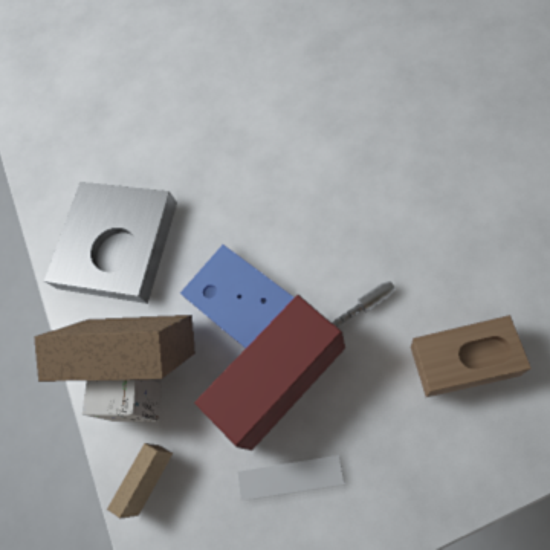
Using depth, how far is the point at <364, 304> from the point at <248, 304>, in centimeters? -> 9.9 cm.
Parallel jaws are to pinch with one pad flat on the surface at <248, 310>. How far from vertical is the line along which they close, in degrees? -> 0 deg.
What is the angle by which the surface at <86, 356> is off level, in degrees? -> 25 deg.
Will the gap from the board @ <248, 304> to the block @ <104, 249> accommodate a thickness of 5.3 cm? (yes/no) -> No.
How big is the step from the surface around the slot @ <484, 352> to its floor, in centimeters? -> 1.0 cm.
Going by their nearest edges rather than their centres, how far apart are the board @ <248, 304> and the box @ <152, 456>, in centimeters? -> 10.4 cm.
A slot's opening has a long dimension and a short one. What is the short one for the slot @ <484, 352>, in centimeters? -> 2.1 cm.
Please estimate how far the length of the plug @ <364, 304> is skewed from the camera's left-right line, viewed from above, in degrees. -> 32 deg.
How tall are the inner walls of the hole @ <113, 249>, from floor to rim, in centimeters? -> 1.3 cm.
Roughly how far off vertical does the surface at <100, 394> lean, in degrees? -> 90 deg.
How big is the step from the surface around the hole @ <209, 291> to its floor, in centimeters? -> 0.5 cm.
